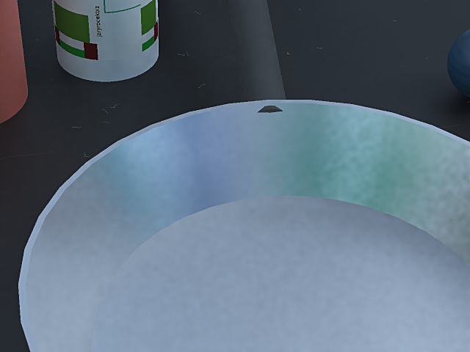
Query: depth of the surface at x=410, y=131
a. 0.52 m
b. 0.35 m
c. 0.23 m
Result: a
Query: So how far away from us is the surface at x=436, y=239 in this picture?
a. 0.52 m
b. 0.82 m
Result: a
Query: Camera-to-surface at x=139, y=338 range?
a. 0.67 m
b. 0.46 m
Result: b
Query: Measure the straight-line distance from the surface at x=410, y=131 to the surface at x=228, y=95.
a. 0.02 m
b. 0.07 m
c. 0.04 m
d. 0.13 m
Result: d
Query: is the camera less than 0.7 m away from the surface at x=344, y=259
a. No
b. Yes
Result: b
Query: From this vantage point, how far off is the surface at x=358, y=97?
a. 0.62 m
b. 0.93 m
c. 1.41 m
Result: a
Query: How far away does the surface at x=76, y=181 sit from the point where this was shot?
a. 0.98 m
b. 2.00 m
c. 0.24 m
d. 0.48 m
Result: d
